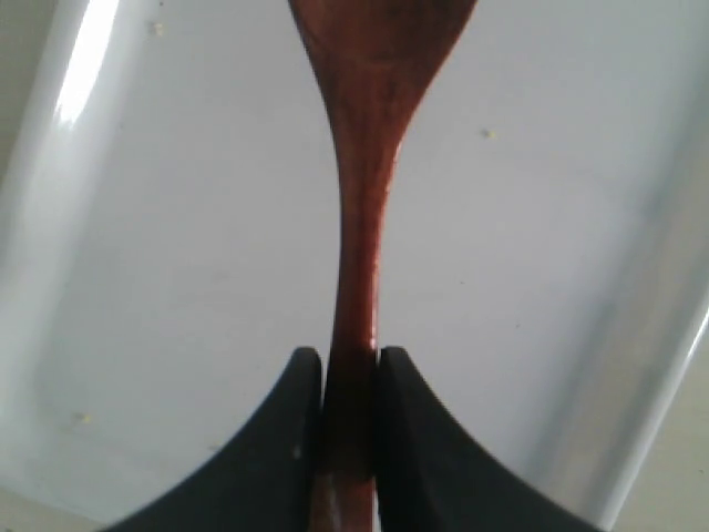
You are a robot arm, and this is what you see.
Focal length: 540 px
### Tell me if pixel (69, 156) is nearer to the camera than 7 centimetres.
no

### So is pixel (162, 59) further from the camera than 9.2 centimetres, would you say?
yes

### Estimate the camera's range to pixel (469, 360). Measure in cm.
Pixel (469, 360) sits about 16.9 centimetres away.

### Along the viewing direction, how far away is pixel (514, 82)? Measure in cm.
It's about 15.8 centimetres away.

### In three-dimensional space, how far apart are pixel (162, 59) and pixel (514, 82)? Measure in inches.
Roughly 3.9 inches in a straight line.

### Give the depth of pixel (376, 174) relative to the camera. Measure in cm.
It's about 10.3 centimetres away.

